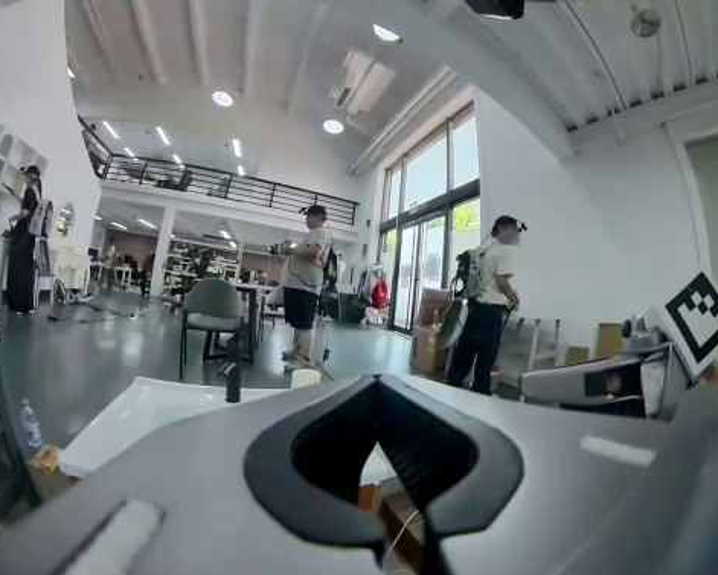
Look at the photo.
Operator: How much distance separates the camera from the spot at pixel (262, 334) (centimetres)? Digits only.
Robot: 312.5
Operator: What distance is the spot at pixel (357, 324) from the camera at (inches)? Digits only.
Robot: 223.2
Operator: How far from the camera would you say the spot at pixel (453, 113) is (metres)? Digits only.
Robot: 3.706
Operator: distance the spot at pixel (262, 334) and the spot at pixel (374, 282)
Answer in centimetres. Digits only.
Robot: 269.7
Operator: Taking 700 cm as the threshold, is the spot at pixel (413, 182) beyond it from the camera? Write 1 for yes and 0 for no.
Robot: 0
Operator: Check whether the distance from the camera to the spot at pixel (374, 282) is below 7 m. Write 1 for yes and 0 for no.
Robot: 1
